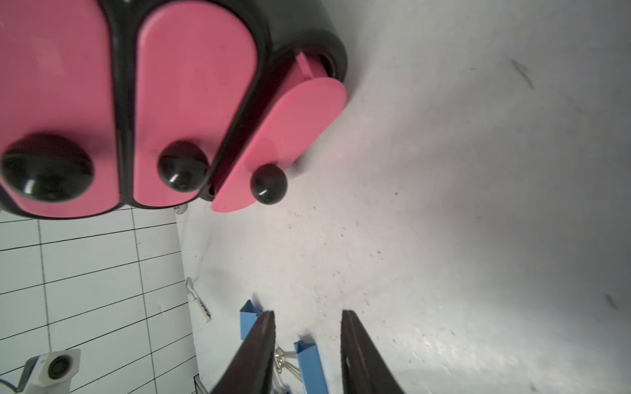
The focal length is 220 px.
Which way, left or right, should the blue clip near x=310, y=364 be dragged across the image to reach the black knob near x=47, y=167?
Left.
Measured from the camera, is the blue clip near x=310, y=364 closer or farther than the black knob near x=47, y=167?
Farther.
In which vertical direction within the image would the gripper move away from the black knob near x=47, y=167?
Down.
